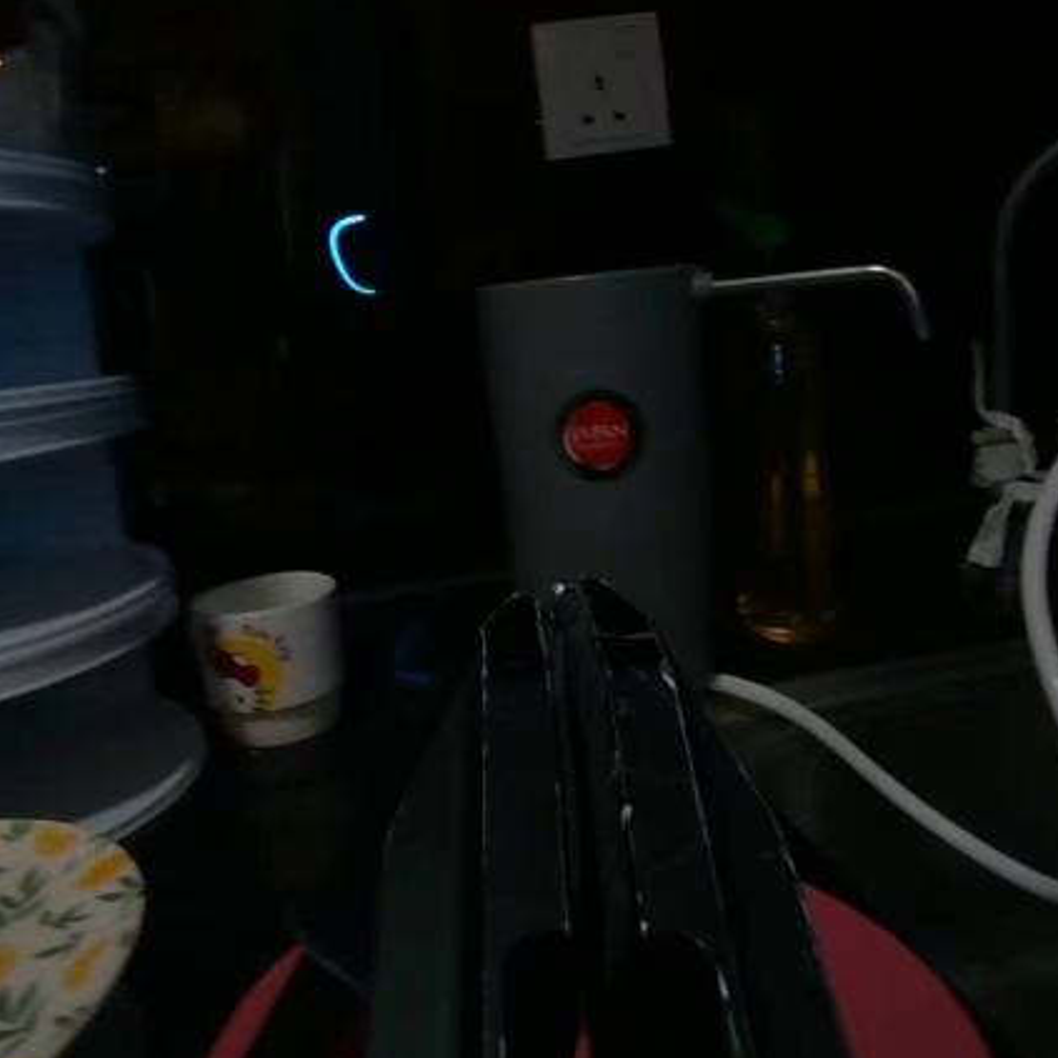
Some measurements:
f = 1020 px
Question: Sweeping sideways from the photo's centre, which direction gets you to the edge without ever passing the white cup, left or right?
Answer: right

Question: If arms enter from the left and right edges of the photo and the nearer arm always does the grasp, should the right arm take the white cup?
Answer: no

